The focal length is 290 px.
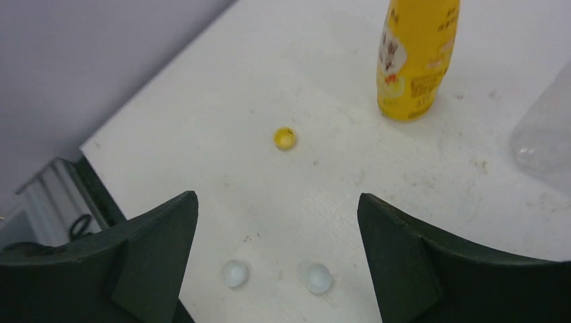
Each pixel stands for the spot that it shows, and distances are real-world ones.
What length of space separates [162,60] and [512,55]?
56.0 cm

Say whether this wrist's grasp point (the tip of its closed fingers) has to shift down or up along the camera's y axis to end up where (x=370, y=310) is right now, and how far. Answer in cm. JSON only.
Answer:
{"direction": "down", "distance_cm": 13.5}

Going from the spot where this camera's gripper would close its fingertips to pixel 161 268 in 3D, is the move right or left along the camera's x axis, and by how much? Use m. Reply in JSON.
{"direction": "left", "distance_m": 0.040}

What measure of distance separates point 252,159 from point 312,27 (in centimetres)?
25.5

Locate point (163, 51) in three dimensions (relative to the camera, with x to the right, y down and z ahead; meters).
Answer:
(-0.225, -0.206, 0.545)

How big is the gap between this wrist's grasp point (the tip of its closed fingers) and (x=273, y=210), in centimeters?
22.6

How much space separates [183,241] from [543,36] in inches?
19.25

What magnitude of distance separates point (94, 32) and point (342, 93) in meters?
0.395

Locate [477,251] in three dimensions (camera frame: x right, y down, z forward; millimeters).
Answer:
(51, 24, 75)

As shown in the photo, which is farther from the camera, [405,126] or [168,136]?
[168,136]

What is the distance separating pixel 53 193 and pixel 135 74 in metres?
0.250

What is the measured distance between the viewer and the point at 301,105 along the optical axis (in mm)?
428

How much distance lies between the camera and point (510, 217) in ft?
0.970

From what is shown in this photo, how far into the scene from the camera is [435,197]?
1.062ft

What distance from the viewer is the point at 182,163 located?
17.46 inches

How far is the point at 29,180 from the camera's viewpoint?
515 millimetres

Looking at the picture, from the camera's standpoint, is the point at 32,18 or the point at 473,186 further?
the point at 32,18

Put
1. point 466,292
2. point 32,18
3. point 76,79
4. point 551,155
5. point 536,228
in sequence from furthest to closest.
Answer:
1. point 76,79
2. point 32,18
3. point 551,155
4. point 536,228
5. point 466,292

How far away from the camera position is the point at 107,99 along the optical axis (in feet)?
1.725

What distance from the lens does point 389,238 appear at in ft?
0.351

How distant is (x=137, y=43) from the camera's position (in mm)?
506

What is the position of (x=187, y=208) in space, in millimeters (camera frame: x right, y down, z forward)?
(-43, 22, 132)

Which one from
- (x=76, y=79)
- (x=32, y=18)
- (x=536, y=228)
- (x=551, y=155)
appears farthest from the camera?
(x=76, y=79)

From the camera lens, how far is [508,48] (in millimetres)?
376

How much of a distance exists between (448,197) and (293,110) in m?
0.230

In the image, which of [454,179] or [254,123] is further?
[254,123]

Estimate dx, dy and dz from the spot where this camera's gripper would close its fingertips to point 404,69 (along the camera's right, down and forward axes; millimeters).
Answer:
(125, -111, 144)
